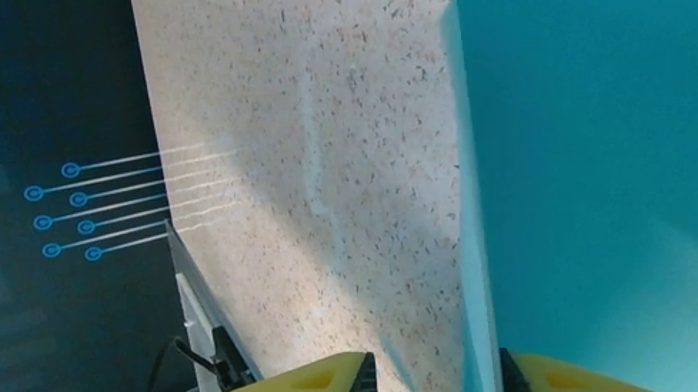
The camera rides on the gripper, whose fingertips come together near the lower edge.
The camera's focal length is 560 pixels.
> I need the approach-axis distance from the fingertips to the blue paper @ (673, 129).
About 3 cm.
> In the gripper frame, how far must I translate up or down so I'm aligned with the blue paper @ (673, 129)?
The blue paper @ (673, 129) is 3 cm up.
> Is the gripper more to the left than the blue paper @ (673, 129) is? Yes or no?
Yes
